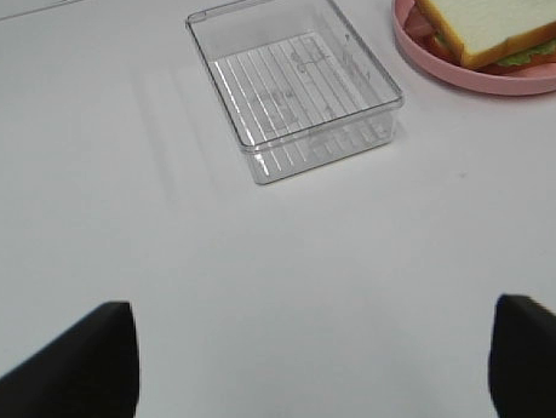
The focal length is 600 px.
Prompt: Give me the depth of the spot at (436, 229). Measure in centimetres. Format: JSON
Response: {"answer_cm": 43.2}

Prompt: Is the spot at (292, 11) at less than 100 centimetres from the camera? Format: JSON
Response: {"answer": true}

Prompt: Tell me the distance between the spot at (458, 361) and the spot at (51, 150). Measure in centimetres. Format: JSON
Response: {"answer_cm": 37.1}

